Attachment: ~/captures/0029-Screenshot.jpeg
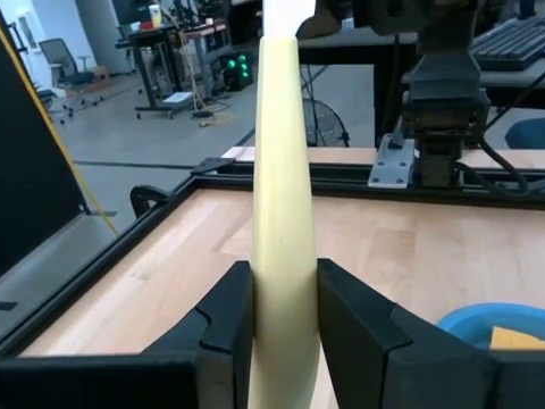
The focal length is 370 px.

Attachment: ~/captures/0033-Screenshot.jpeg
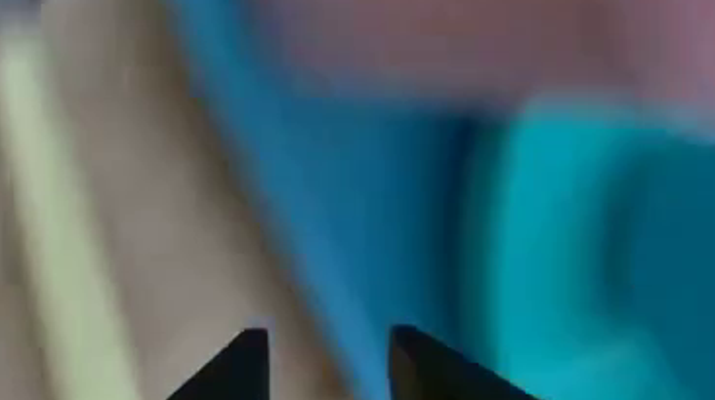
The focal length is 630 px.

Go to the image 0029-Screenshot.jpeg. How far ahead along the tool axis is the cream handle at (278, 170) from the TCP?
1.2 centimetres.
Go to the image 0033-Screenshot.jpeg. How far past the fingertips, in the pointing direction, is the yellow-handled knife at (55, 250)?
4.9 centimetres.
